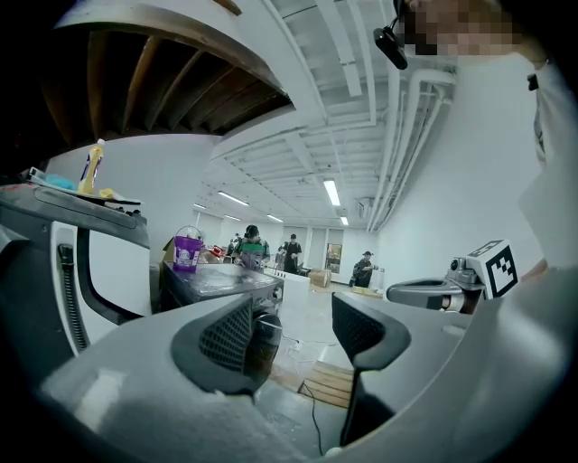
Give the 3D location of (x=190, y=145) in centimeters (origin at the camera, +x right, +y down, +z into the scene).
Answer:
(-126.8, -104.9, 133.2)

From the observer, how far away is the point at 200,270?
27.37 inches

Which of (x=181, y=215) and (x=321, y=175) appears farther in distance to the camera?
(x=321, y=175)

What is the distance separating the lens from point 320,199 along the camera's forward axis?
3.725 metres

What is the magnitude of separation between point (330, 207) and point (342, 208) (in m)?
0.625

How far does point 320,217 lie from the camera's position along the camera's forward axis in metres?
4.958

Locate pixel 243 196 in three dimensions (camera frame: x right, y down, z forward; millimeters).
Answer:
(-1584, -1058, 4358)

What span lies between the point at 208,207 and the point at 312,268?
454.4 cm

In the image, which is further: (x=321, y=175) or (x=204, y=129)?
(x=321, y=175)

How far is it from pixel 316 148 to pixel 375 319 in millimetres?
2294

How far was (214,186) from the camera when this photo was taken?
383.4cm

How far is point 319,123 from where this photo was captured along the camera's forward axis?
1226mm

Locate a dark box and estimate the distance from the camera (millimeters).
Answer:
(227,285), 578 millimeters

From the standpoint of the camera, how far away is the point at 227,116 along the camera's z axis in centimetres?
121.3

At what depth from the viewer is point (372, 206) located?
3.103 meters

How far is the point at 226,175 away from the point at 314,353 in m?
3.929

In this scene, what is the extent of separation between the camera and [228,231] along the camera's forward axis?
573.8cm
